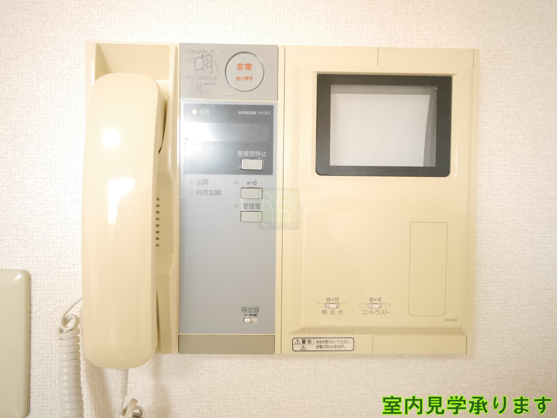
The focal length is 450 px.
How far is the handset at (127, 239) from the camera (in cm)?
31.9
